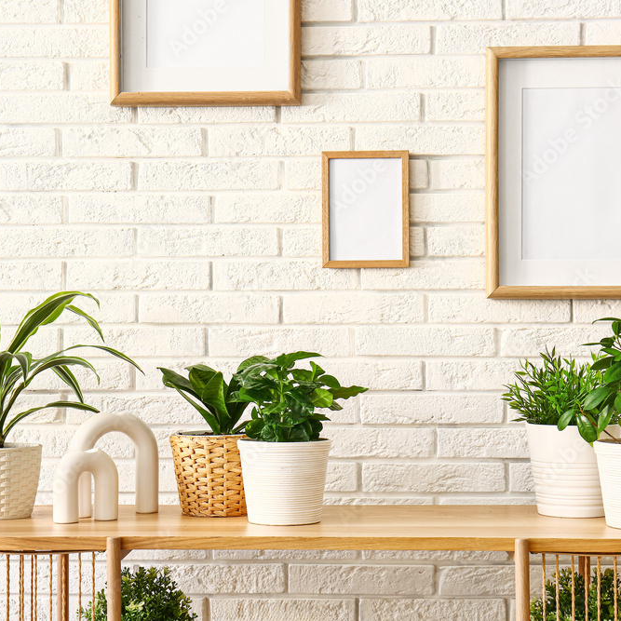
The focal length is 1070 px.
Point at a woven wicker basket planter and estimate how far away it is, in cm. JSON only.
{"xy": [209, 475], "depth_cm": 165.8}
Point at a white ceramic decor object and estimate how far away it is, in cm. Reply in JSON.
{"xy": [141, 451], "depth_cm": 168.6}
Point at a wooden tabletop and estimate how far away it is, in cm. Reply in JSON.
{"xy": [323, 533], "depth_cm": 154.4}
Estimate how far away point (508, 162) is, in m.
1.850
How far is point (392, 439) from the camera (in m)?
1.852
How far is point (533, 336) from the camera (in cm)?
184.6
